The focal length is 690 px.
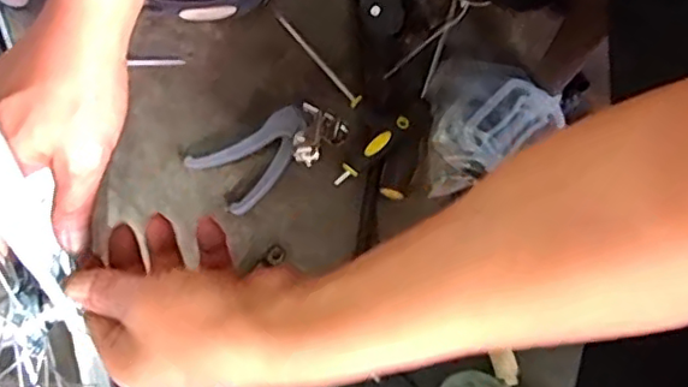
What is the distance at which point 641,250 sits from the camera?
0.834ft

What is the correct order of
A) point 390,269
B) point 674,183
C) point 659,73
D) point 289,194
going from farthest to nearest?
point 289,194 → point 659,73 → point 390,269 → point 674,183

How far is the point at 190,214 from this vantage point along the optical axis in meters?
0.677

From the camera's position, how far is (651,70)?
1.302 ft

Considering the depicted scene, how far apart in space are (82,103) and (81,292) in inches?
4.06

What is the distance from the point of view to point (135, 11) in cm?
34.0

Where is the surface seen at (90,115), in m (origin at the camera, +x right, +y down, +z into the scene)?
(-0.129, -0.040, 0.342)

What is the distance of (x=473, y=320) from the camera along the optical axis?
287 mm

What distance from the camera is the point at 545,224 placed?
27.5 centimetres

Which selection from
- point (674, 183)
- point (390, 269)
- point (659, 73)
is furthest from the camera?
point (659, 73)

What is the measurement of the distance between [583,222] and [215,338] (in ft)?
0.546

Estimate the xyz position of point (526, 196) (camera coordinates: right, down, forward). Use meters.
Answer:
(0.075, 0.000, 0.288)

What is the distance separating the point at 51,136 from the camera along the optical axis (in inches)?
13.28

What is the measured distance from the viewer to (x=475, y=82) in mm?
675

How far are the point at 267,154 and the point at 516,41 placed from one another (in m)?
0.285

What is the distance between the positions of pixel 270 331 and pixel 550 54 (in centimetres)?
40.9

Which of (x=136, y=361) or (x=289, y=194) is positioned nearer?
(x=136, y=361)

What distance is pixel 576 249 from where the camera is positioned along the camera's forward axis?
0.266 m

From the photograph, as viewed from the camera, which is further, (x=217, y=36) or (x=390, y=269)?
(x=217, y=36)

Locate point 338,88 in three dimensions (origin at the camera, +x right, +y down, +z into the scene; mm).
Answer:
(-7, -108, 693)

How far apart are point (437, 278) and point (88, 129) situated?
18.9cm

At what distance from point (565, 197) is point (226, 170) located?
1.489 feet

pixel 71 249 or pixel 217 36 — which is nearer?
pixel 71 249
